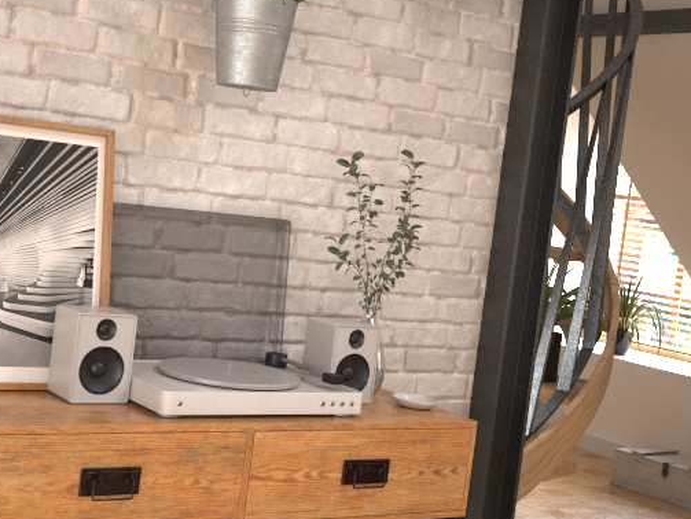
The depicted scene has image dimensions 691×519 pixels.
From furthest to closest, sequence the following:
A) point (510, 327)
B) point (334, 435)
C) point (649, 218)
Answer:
1. point (649, 218)
2. point (510, 327)
3. point (334, 435)

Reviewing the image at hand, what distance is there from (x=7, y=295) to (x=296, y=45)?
3.19 ft

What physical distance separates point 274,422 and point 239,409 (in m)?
0.08

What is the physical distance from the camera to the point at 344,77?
312cm

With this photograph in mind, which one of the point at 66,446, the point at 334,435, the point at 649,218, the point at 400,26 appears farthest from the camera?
the point at 649,218

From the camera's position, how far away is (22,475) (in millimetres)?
2243

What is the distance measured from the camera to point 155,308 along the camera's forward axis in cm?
285

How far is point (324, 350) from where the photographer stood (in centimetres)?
289

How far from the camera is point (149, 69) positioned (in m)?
2.79

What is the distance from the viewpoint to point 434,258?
3.37 m

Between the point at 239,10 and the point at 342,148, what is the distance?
59 centimetres

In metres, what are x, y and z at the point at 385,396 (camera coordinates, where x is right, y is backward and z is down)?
(0.10, -3.09, 0.35)

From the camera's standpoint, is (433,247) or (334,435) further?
(433,247)

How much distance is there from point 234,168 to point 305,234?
276mm

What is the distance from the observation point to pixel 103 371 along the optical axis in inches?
99.6

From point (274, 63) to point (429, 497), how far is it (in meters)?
1.06

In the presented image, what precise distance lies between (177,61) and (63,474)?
1.04 metres

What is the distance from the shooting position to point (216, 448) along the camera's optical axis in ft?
8.15

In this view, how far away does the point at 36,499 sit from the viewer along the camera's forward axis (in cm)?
227

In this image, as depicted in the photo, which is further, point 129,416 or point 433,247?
point 433,247

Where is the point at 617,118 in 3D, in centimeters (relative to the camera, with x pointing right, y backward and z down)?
(92, -418, -48)

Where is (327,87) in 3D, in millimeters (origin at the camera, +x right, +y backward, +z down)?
(-46, -3092, -439)

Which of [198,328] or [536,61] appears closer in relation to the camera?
[198,328]
